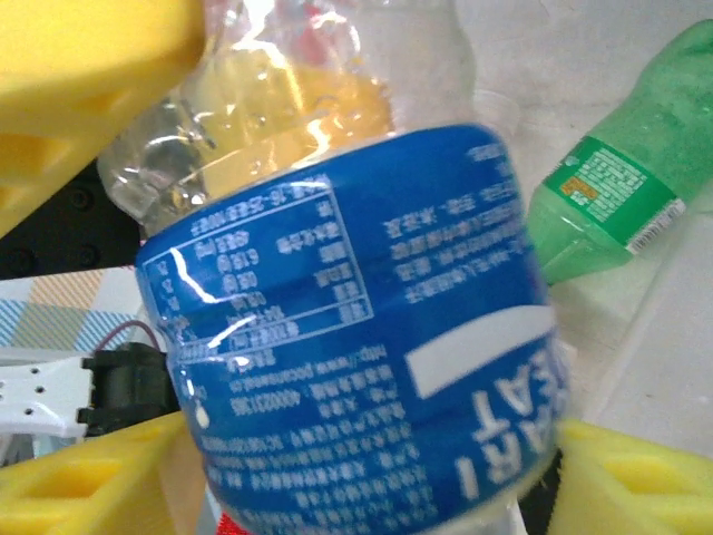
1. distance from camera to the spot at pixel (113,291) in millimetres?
704 millimeters.
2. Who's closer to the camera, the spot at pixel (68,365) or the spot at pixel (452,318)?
The spot at pixel (452,318).
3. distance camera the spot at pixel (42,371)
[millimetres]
372 millimeters.
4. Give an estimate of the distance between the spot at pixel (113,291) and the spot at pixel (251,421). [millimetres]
740 millimeters.
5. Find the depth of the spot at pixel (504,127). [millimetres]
319 millimeters.
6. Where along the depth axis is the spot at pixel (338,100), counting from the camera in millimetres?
66 millimeters.
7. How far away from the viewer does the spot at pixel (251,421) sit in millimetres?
64 millimeters.
